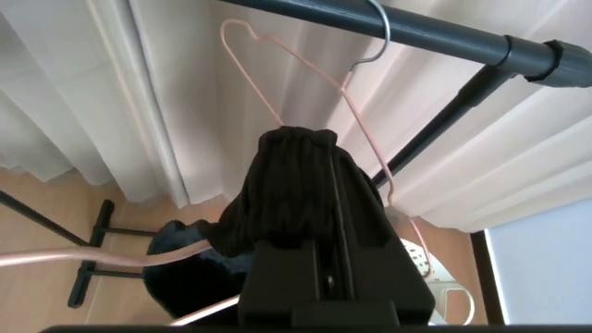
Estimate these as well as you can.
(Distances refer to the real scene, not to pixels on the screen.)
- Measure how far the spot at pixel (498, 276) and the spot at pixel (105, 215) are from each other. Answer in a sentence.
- distance from the spot at pixel (498, 276) to the spot at pixel (105, 215) is roughly 169.7 cm
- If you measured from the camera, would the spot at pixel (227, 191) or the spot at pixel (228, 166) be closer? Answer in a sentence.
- Of the spot at pixel (227, 191) and the spot at pixel (228, 166), the shallower in depth is the spot at pixel (228, 166).
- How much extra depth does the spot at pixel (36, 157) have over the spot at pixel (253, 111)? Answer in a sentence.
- With the spot at pixel (253, 111) set to zero depth, the spot at pixel (36, 157) sits at 34.7 cm.
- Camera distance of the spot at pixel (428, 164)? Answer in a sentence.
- From where the picture was taken, the spot at pixel (428, 164) is about 92.2 cm away.
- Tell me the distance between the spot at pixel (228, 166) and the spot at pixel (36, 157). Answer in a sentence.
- The distance separating the spot at pixel (228, 166) and the spot at pixel (36, 157) is roughly 76.7 cm.
